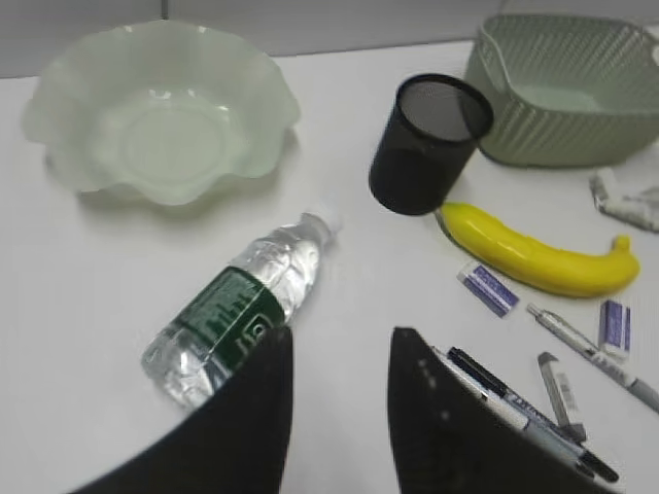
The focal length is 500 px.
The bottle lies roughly 226 millimeters from the fingertips.
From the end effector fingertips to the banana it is 359 millimeters.
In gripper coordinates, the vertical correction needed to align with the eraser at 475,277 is 119 millimeters down.
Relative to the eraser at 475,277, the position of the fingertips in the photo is lower.
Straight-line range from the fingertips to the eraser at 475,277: 335 millimeters.
